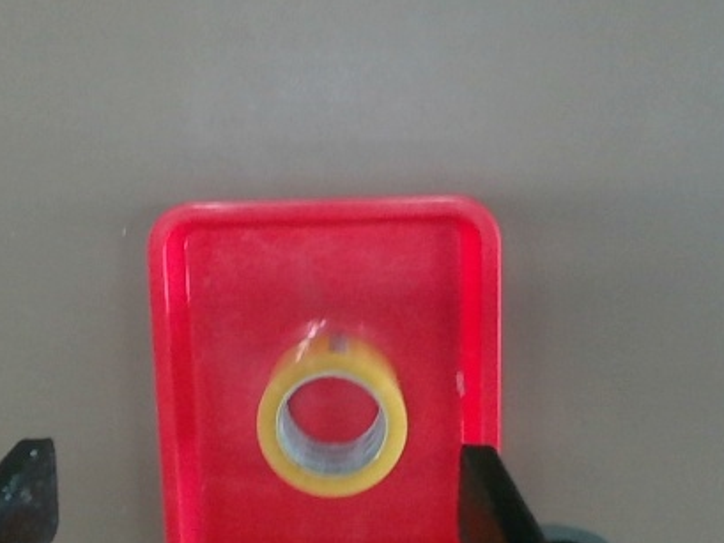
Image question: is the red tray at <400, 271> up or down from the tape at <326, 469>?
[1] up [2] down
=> 1
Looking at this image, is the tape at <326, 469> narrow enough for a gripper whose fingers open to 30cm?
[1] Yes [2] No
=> 1
